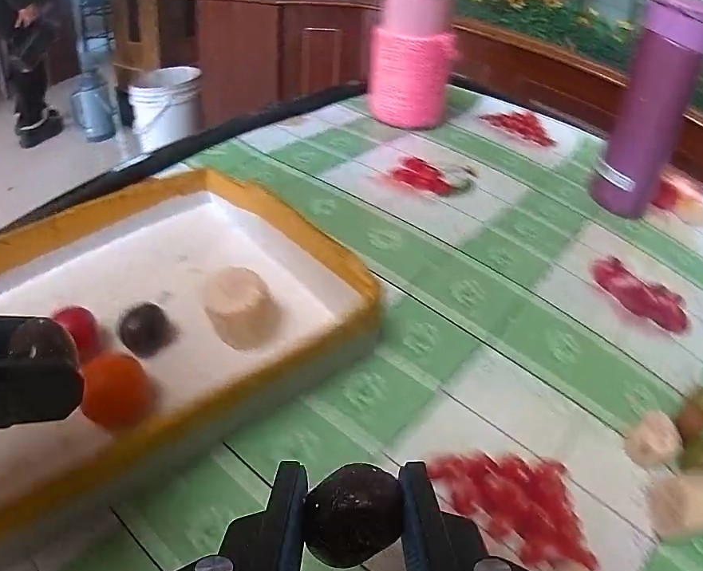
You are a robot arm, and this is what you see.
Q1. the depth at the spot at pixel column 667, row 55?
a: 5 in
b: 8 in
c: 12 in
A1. c

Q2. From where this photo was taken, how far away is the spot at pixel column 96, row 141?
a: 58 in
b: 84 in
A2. b

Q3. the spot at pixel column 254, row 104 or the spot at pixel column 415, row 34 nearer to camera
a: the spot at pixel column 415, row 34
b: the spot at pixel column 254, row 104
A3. a

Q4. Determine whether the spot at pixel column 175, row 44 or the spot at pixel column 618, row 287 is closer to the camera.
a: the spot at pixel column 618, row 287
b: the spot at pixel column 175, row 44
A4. a

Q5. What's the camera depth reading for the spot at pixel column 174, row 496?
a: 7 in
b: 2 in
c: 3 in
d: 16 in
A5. a

